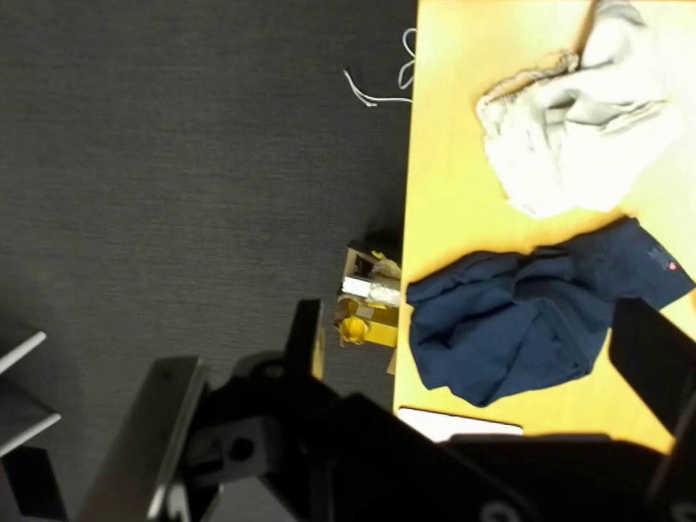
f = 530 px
<question>From the navy garment at 527,311, how far is the spot at 54,454?</question>
<answer>I get 2.24 m.</answer>
<question>Give me the range from the camera to the spot at 84,151.</question>
<answer>It's about 1.65 m away.</answer>
<question>Work out how far the navy garment at 527,311 is from the camera's viewpoint.</question>
<answer>0.72 m from the camera.</answer>
<question>How far does the spot at 347,236 lie from the point of view of this shot?</question>
<answer>1.61 m.</answer>
